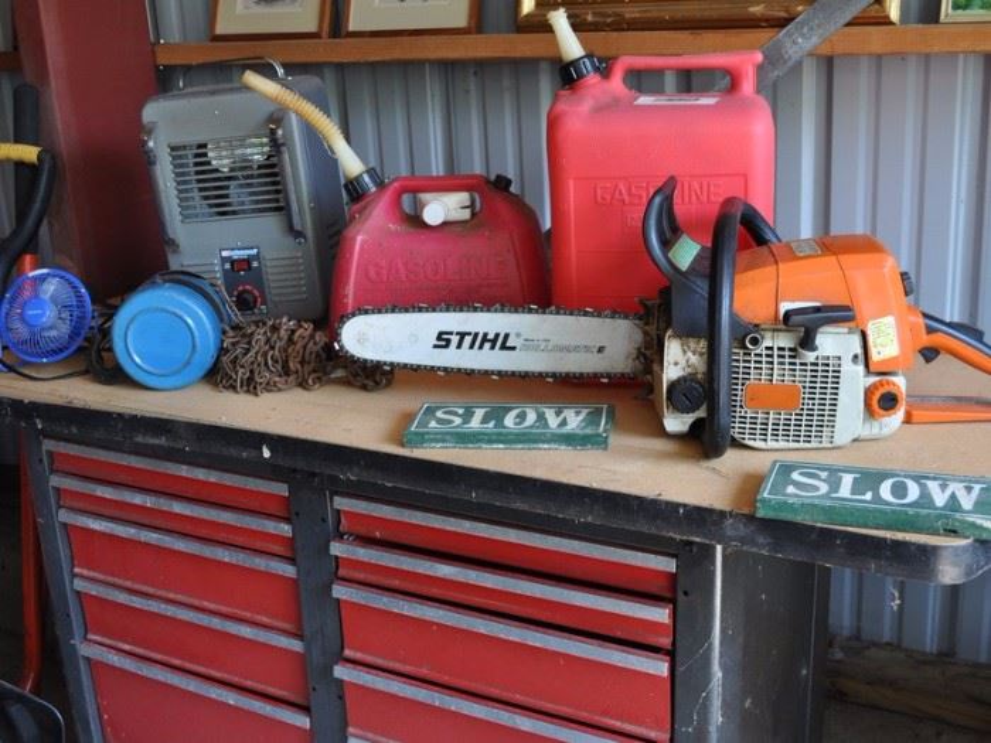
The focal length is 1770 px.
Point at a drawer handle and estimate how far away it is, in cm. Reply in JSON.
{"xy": [503, 582], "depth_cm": 215.3}
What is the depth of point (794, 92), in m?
2.67
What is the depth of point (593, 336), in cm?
218.2
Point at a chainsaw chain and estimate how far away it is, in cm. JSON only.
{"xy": [496, 374], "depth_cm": 223.6}
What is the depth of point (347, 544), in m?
2.26
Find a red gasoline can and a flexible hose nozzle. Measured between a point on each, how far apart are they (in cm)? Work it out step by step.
Red gasoline can: pixel (637, 162), depth ≈ 224.1 cm
Flexible hose nozzle: pixel (310, 118), depth ≈ 241.6 cm
Difference across the image ≈ 43.9 cm
Depth difference = 241.6 - 224.1 = 17.5 cm
Total distance = sqrt(difference across the image^2 + depth difference^2) = sqrt(43.9^2 + 17.5^2) = 47.3 cm
